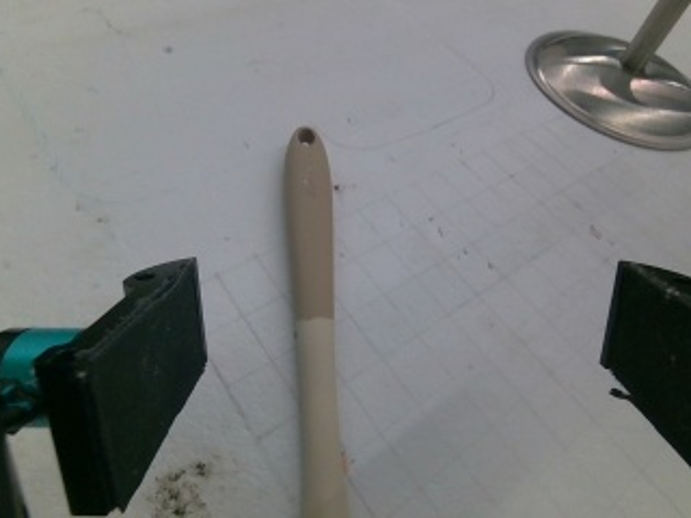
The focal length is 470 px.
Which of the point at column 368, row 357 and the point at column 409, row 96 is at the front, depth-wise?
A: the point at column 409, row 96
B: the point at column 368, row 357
B

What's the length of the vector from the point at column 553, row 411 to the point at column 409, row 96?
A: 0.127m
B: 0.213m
B

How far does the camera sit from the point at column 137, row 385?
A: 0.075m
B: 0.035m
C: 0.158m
A

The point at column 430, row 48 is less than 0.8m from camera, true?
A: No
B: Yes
B

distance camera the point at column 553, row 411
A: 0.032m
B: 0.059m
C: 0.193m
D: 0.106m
C

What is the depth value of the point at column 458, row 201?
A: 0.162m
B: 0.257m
B

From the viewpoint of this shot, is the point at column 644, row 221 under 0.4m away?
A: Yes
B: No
A

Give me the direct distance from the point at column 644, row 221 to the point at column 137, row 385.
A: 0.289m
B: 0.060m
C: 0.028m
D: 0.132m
A

